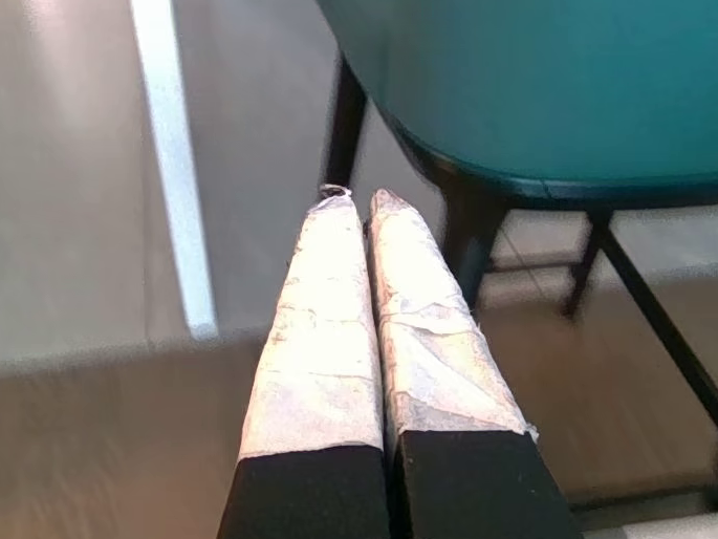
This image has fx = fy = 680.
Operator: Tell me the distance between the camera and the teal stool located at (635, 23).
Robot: about 0.300 metres
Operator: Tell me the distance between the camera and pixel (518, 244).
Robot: about 1.225 metres
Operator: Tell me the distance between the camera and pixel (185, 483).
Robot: about 0.847 metres
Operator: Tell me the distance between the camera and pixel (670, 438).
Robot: about 0.951 metres
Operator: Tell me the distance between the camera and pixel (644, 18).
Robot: about 0.298 metres
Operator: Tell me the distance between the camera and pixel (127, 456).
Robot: about 0.870 metres
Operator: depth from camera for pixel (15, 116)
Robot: about 1.467 metres
